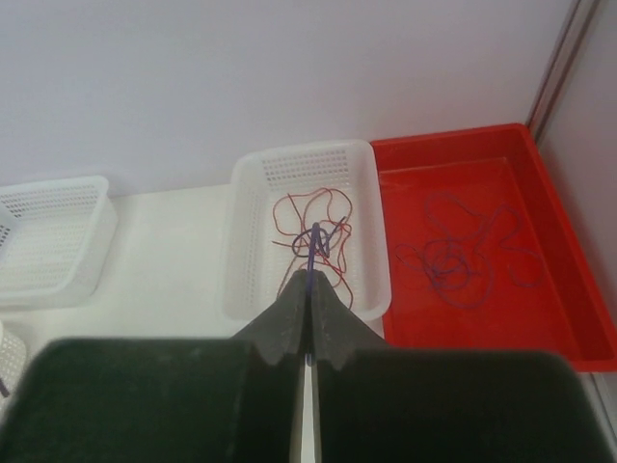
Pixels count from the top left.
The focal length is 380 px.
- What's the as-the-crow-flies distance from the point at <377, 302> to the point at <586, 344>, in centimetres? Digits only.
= 29.3
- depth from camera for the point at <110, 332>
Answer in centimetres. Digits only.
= 69.9
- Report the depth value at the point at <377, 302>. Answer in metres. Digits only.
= 0.544
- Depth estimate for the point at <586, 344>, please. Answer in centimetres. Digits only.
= 51.6
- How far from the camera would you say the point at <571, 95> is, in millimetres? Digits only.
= 576
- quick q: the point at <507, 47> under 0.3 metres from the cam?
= No
